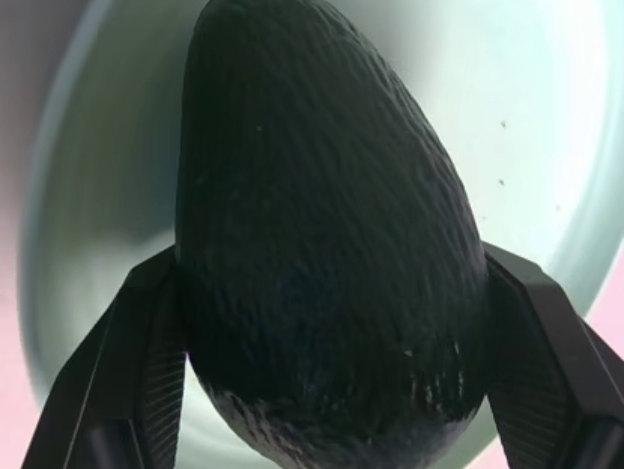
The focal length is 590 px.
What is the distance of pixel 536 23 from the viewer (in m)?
0.17

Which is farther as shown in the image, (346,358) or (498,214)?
(498,214)

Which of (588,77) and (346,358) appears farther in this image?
(588,77)

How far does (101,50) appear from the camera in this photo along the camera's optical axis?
0.12 metres

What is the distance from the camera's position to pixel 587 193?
0.706 ft

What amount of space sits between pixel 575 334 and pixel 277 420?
0.05 meters

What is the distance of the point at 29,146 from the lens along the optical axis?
11.8 centimetres

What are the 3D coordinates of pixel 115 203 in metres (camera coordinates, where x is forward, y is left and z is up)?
(0.131, 0.044, 0.007)

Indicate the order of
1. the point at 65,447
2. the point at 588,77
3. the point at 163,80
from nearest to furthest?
the point at 65,447 < the point at 163,80 < the point at 588,77

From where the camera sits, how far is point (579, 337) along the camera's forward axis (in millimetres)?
94

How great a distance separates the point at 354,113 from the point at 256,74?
0.058 feet

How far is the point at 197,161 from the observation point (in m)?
0.10

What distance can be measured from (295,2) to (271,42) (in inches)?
0.44

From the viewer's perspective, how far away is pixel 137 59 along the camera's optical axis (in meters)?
0.12

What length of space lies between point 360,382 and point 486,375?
0.086ft

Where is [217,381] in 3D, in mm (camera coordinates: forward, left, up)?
(102, 16, -25)

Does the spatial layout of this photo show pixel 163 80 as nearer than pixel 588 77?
Yes

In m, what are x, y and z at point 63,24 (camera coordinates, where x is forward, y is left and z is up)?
(0.113, 0.049, 0.041)

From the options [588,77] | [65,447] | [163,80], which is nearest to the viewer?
[65,447]

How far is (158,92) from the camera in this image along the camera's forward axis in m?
0.13

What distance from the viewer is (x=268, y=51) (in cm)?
9.9

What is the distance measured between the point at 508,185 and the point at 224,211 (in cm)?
12.4

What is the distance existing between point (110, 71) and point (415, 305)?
78 mm
